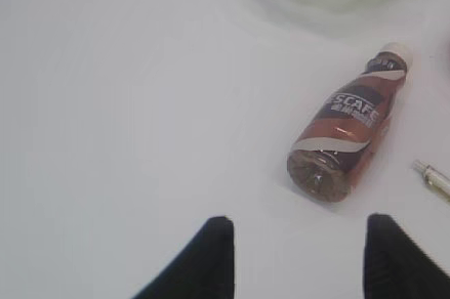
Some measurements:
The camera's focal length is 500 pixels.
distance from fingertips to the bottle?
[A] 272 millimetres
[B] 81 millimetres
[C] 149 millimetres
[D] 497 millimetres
[A]
